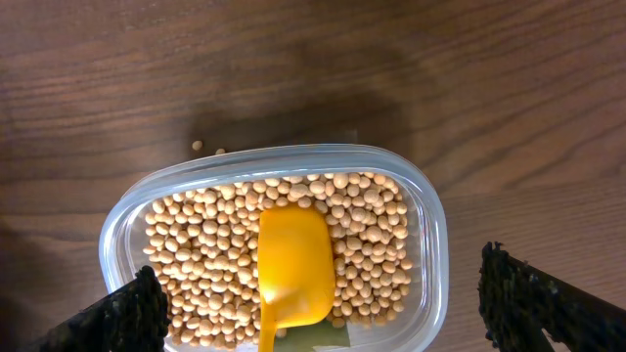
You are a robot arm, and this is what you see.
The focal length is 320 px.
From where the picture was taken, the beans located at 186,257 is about 16.5 centimetres away.
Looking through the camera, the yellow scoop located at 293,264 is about 15.5 centimetres away.
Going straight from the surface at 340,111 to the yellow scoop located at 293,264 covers 10.1 centimetres.
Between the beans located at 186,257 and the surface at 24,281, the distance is 16.1 centimetres.
